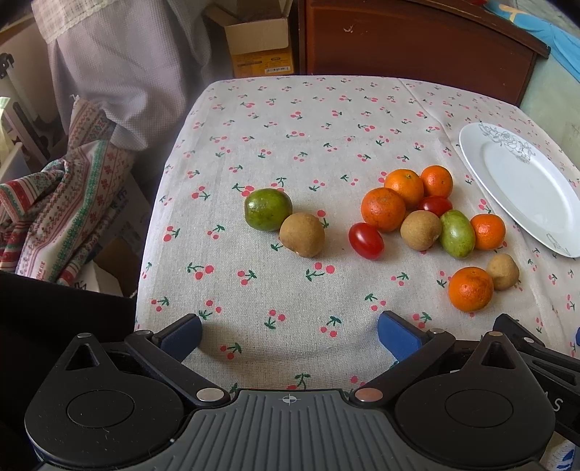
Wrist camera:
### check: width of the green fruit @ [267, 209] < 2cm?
no

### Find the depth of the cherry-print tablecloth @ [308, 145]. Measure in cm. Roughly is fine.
24

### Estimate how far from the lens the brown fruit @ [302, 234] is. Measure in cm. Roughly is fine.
16

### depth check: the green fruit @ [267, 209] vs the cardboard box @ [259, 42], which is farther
cardboard box

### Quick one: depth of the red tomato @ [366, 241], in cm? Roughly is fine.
16

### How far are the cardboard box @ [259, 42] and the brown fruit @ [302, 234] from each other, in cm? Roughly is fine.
46

